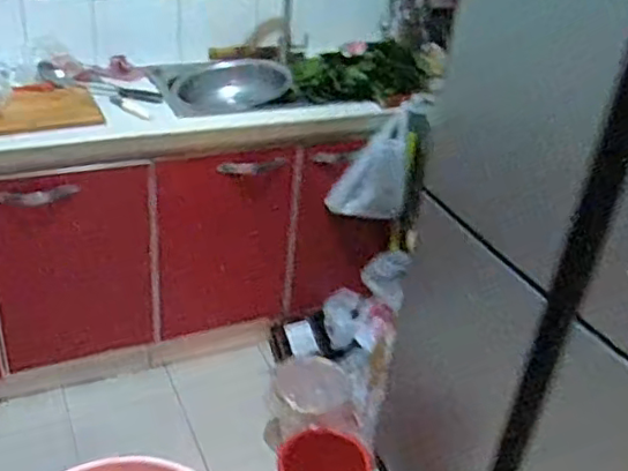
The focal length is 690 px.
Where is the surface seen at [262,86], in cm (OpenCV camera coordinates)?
(-12.8, -37.2, 171.0)

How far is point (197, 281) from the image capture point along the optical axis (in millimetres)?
1739

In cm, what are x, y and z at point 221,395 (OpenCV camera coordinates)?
(-24.1, 41.5, 180.2)

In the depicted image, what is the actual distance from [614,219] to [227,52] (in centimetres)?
115.4

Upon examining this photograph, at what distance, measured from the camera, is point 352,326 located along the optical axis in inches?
77.01

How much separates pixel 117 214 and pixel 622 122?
1.104 meters

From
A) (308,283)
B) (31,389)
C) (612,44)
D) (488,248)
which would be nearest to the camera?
(612,44)

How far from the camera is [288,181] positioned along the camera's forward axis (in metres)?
1.678

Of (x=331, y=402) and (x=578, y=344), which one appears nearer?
(x=578, y=344)

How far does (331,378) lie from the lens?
5.536 feet

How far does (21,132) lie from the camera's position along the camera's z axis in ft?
4.667

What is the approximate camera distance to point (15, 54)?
60.11 inches

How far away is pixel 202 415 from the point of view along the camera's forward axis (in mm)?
1781

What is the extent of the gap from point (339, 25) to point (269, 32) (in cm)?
20.4

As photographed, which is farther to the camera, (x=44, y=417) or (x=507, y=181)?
(x=44, y=417)

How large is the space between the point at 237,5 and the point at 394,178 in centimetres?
59.4

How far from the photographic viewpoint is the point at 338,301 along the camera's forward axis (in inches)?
76.31

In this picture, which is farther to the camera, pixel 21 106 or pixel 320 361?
pixel 320 361

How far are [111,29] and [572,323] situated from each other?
1229 mm

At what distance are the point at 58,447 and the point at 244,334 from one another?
0.523 metres

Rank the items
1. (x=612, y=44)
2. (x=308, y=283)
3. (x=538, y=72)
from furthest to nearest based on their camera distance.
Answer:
(x=308, y=283) → (x=538, y=72) → (x=612, y=44)

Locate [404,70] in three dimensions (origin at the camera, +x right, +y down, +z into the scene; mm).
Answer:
(235, -426, 1781)

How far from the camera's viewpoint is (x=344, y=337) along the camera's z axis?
194.8 cm
